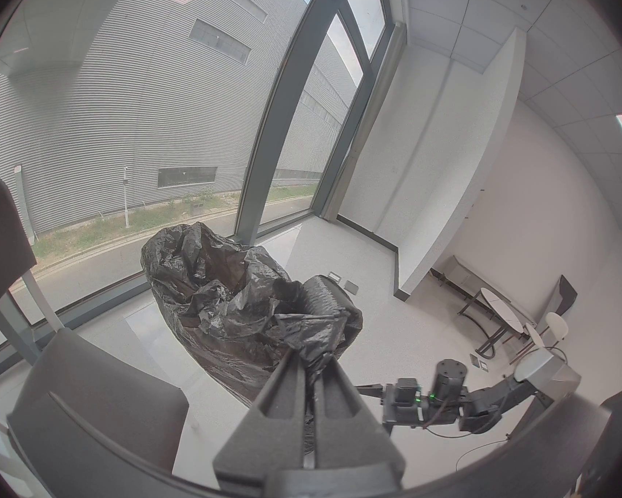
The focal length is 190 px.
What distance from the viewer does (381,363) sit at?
39.60 inches

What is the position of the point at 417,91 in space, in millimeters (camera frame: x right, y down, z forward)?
(1447, -2101, 1845)

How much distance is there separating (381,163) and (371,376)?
2.496m

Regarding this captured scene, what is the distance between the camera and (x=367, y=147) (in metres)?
2.366

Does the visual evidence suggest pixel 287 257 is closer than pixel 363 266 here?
Yes

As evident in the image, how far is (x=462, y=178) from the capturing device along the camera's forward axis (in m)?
1.329

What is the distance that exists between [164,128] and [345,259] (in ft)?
5.897

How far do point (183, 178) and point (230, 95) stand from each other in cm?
49.6

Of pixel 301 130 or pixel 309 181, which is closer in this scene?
pixel 301 130

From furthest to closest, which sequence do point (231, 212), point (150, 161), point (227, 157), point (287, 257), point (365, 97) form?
1. point (365, 97)
2. point (287, 257)
3. point (231, 212)
4. point (227, 157)
5. point (150, 161)

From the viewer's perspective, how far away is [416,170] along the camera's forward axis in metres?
2.270

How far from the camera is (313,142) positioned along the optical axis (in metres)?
1.761

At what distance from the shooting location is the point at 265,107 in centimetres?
99.5

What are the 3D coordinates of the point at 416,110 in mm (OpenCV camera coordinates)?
(1432, -1841, 1954)

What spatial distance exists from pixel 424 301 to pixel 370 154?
200.6cm

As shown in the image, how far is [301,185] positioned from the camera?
2053mm

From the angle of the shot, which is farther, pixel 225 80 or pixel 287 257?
pixel 287 257

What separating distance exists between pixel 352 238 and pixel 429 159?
1533 millimetres

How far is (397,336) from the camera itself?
125.3 cm

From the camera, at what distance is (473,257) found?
2.212 metres

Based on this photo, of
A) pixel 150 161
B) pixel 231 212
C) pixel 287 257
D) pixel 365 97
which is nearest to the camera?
pixel 150 161

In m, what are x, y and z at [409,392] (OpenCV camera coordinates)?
(0.167, 0.240, 0.246)

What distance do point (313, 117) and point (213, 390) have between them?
2.013m
